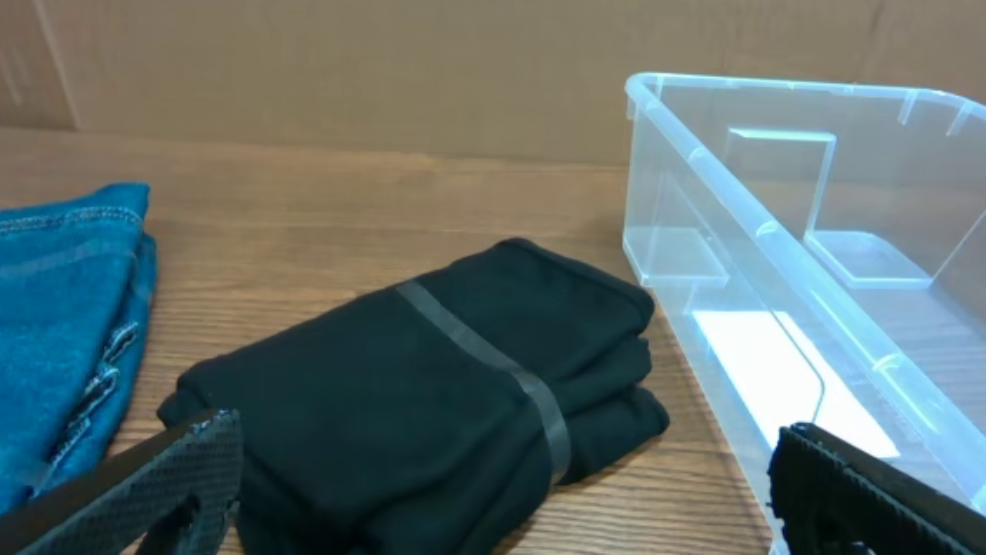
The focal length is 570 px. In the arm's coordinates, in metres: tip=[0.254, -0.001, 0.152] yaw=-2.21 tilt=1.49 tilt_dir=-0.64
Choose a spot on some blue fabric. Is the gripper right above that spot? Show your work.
Blue fabric: at (54, 268)
Where the gripper would land: below the picture
Offset right in the picture ≈ -0.253 m
Offset up in the picture ≈ 0.202 m
Picture right, in the arm's axes = (cos(yaw), sin(yaw)) = (cos(-2.21), sin(-2.21)) = (-0.597, -0.803)
Picture up, in the arm's axes = (-sin(yaw), cos(yaw)) = (0.803, -0.597)
Move = offset right × picture right + offset up × picture up = -0.253 × (-0.597, -0.803) + 0.202 × (0.803, -0.597) = (0.313, 0.083) m
New position = tip + move = (0.254, -0.001) + (0.313, 0.083) = (0.567, 0.082) m
Length of the move = √(0.313² + 0.083²) = 0.324 m
Lined up (within 0.02 m)? 0.324 ≥ 0.02, so no
